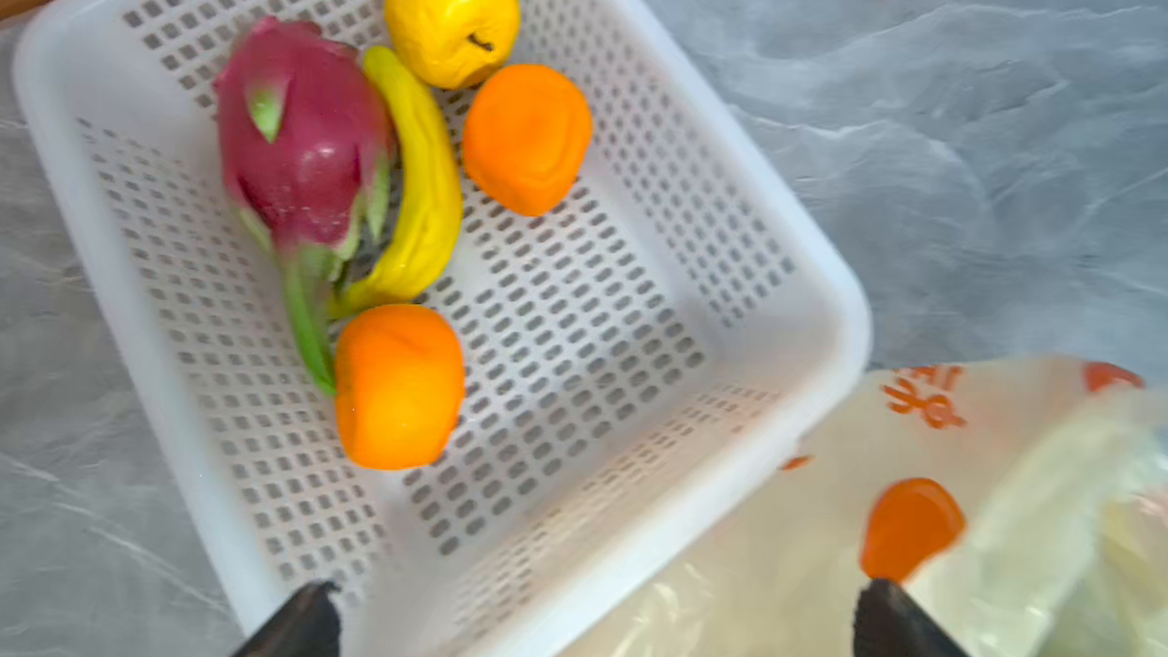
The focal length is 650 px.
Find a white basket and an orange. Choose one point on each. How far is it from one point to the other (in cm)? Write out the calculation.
White basket: at (664, 326), depth ≈ 36.7 cm
Orange: at (400, 370), depth ≈ 29.4 cm
Gap across the image ≈ 12.7 cm
Depth gap = 36.7 - 29.4 = 7.3 cm
Total distance = √(gap across the image² + depth gap²) = √(12.7² + 7.3²) = 14.6 cm
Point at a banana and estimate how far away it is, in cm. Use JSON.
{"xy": [413, 262], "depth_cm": 34.7}
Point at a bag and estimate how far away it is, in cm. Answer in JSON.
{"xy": [1018, 528], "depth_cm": 19.3}
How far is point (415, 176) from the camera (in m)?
0.36
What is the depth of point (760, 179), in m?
0.29
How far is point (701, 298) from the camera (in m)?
0.36
